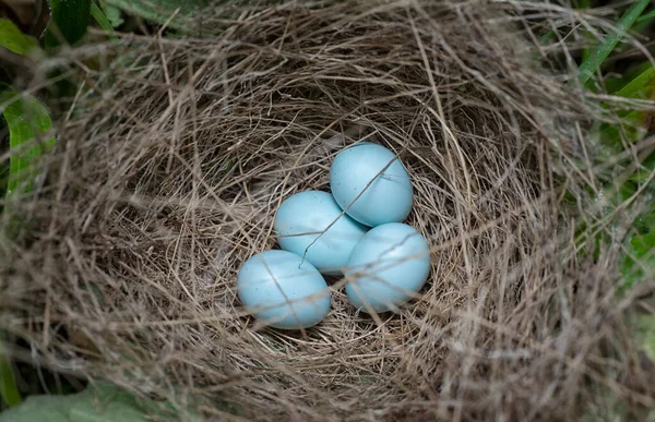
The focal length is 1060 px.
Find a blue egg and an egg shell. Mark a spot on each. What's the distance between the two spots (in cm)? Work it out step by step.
Blue egg: pixel (283, 290), depth ~ 23.6 cm
Egg shell: pixel (316, 224), depth ~ 24.9 cm
Offset across the image ~ 1.6 cm
Depth offset = 24.9 - 23.6 = 1.3 cm
Total distance = sqrt(offset across the image**2 + depth offset**2) = sqrt(1.6**2 + 1.3**2) = 2.1 cm
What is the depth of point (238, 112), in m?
0.251
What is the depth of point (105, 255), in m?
0.227
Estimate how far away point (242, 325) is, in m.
0.246
